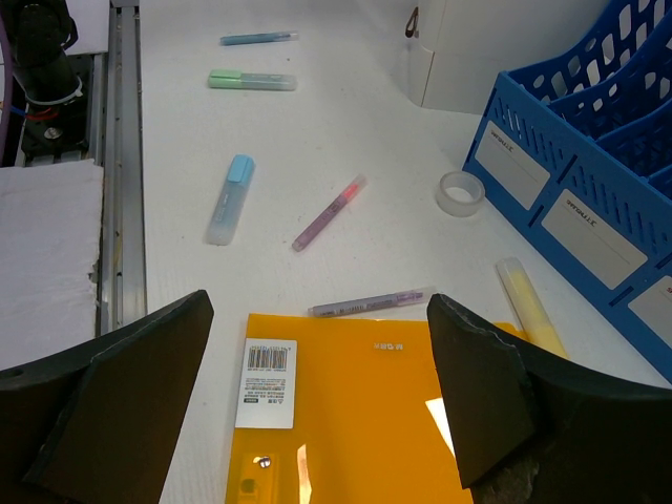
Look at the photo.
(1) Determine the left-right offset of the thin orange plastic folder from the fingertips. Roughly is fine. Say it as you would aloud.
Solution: Right by one inch.
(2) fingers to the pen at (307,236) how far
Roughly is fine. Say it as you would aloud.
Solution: Ten inches.
